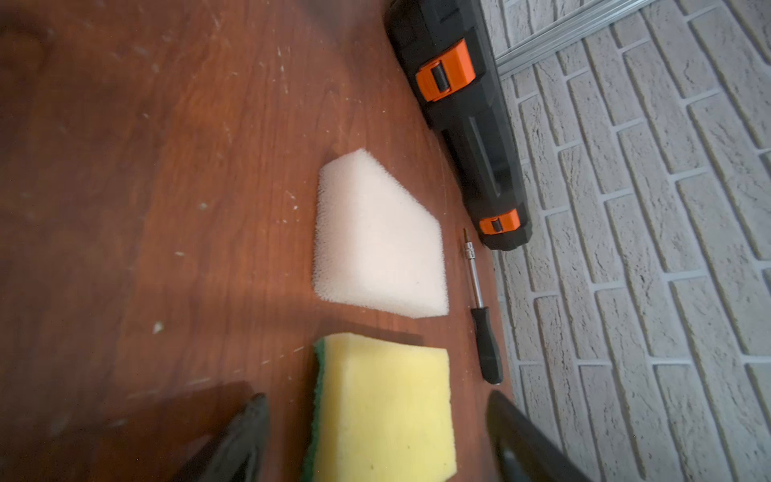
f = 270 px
Horizontally, the tool case at [437, 31] is offset from the gripper to the right.
The straight-line distance between the gripper tips and the orange latch at [448, 72] is 0.292m.
Only counting the approach direction, the tool case at [437, 31] is forward of the fingertip plane by 0.249m.
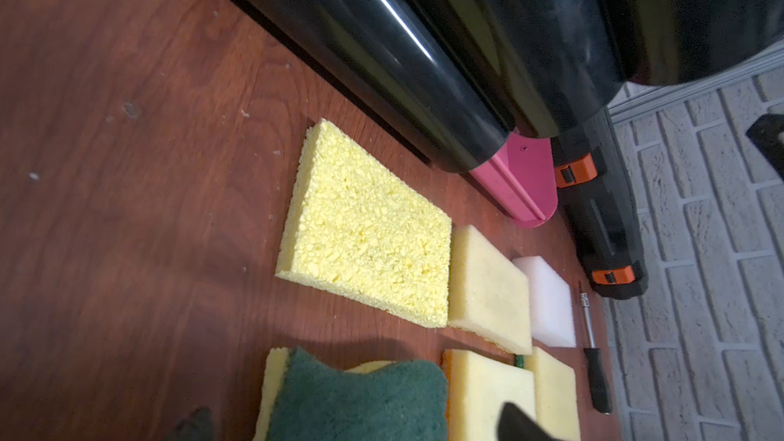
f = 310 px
The straight-line distance between the gripper tips and the pale yellow sponge at [366, 235] is 0.085m.
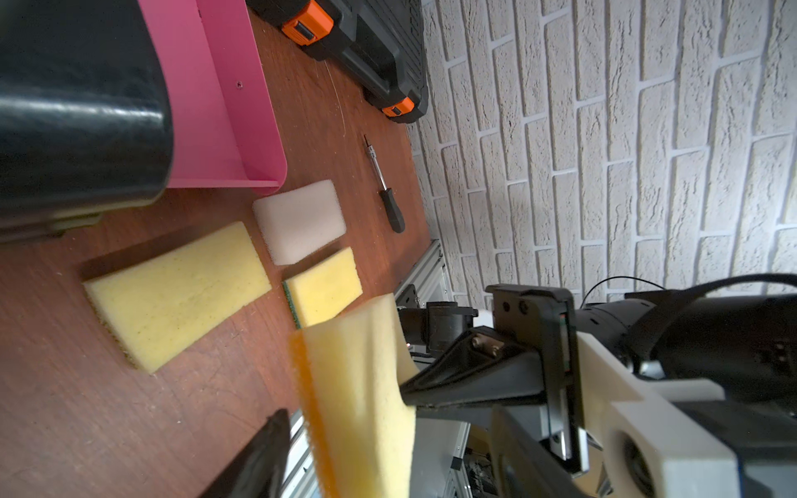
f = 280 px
The straight-line distance between the gripper tips and the white sponge at [300, 216] is 0.266m.
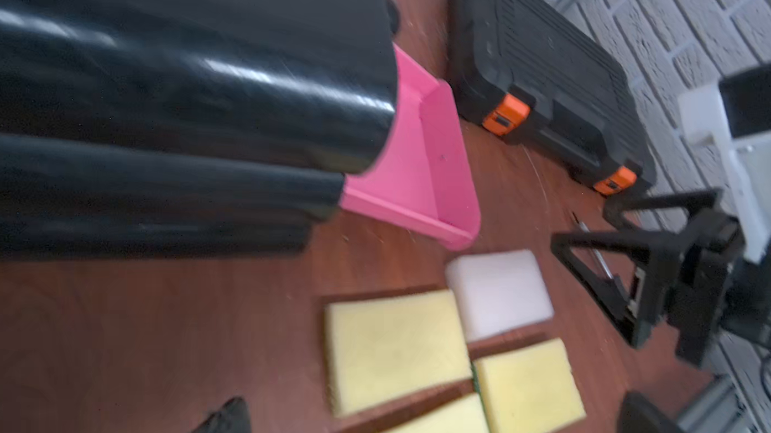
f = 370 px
The straight-line distance between the gripper tips and the white sponge at [495, 283] is 0.276m.
